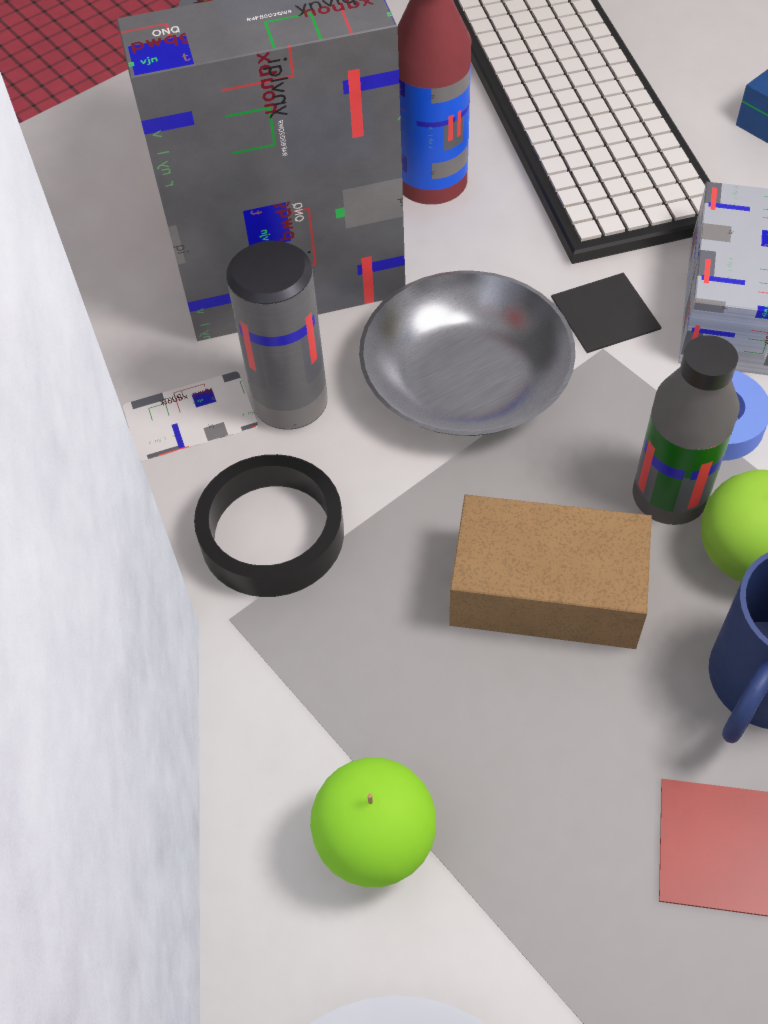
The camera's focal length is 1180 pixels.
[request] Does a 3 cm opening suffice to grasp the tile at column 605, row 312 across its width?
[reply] no
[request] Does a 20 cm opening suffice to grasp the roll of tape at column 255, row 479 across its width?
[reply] yes
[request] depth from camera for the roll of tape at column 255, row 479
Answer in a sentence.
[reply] The roll of tape at column 255, row 479 has a depth from the camera of 78.3 cm.
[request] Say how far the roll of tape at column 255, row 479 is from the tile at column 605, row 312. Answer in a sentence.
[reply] The distance of the roll of tape at column 255, row 479 from the tile at column 605, row 312 is about 29.1 cm.
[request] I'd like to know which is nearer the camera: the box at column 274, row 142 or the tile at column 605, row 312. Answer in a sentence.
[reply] Checking the box at column 274, row 142 against the tile at column 605, row 312, the one with less depth is the box.
